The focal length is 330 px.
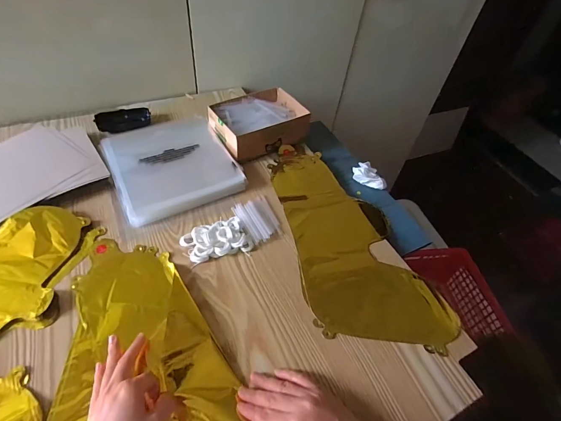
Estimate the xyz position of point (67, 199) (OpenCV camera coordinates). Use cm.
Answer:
(-37.2, -2.1, 56.3)

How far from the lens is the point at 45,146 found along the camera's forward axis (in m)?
0.613

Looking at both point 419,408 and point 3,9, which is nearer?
point 419,408

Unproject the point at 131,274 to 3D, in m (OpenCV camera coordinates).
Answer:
(-0.223, 0.094, 0.491)

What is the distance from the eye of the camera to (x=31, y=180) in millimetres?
565

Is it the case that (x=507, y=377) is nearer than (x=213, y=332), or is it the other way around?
(x=213, y=332)

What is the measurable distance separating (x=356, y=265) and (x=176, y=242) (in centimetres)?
29.7

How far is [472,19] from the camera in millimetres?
1120

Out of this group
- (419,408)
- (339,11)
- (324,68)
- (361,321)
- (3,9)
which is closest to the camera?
(419,408)

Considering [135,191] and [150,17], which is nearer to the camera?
[135,191]

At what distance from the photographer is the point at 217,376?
41.1 cm

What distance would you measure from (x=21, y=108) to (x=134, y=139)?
10.61 inches

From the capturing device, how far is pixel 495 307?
845 millimetres

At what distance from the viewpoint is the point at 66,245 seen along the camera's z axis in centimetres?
50.9

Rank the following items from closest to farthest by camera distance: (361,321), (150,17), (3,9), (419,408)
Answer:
1. (419,408)
2. (361,321)
3. (3,9)
4. (150,17)

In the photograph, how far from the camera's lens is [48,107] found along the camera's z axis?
70.7 centimetres

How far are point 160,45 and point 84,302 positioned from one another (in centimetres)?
56.6

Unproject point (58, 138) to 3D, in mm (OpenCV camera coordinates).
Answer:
(-437, -143, 627)

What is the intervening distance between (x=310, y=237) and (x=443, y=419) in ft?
0.971

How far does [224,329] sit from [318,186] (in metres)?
0.331

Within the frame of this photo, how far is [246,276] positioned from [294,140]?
0.335 meters

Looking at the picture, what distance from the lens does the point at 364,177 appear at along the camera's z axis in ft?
2.230

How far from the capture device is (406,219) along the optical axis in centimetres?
65.3
